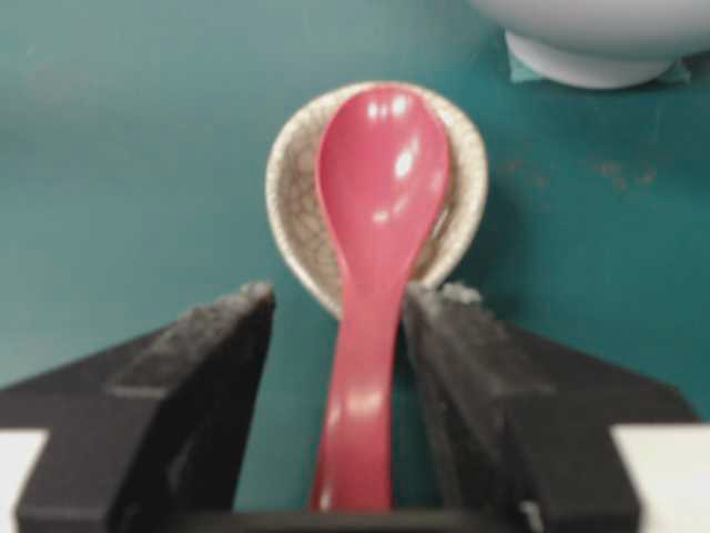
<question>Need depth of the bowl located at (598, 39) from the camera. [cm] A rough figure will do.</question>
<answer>Approximately 22 centimetres</answer>
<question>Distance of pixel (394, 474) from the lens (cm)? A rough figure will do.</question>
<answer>Approximately 18 centimetres</answer>
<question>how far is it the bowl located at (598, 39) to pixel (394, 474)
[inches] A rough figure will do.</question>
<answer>Approximately 6 inches</answer>
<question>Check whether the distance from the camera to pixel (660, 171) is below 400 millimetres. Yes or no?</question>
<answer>Yes</answer>
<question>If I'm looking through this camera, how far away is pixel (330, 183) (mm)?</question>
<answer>Approximately 212 millimetres</answer>
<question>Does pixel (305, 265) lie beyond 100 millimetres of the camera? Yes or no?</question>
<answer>Yes</answer>
